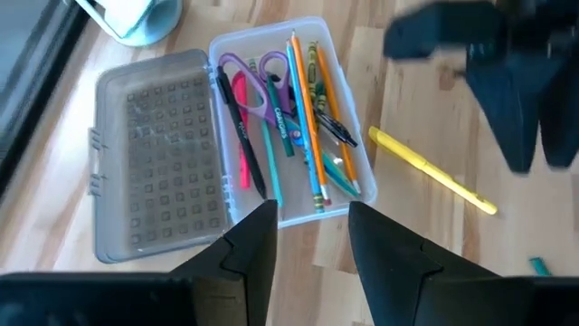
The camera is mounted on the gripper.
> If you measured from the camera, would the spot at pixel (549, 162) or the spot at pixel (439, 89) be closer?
The spot at pixel (549, 162).
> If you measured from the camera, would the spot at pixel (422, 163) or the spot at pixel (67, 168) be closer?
The spot at pixel (422, 163).
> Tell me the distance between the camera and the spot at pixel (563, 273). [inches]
Roughly 10 inches.
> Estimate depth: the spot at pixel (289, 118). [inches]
Roughly 12 inches.
